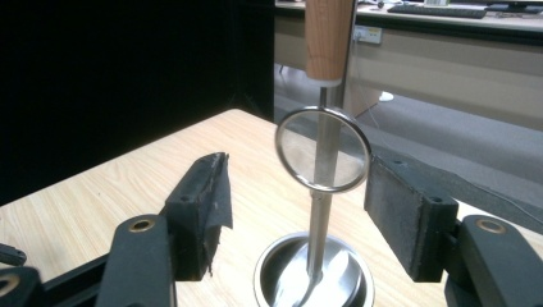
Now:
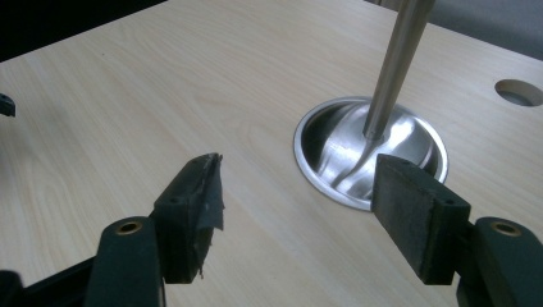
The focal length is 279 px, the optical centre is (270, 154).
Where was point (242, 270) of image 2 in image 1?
out of view
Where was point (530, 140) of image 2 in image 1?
hidden
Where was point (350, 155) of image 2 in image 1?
[298, 289]
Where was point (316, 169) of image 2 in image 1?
[272, 303]
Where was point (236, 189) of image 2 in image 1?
out of view
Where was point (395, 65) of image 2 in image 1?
[316, 232]
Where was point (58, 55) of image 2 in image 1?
[59, 195]
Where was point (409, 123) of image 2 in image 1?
[344, 257]
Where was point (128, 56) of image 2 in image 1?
[121, 196]
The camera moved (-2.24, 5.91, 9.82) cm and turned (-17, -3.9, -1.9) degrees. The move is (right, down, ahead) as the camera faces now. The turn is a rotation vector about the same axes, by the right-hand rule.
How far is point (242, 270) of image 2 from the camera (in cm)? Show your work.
In image 1: out of view, so can't triangulate
Estimated depth: about 21.1 cm
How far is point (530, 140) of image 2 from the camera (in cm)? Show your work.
In image 1: hidden, so can't triangulate
Estimated depth: about 27.2 cm
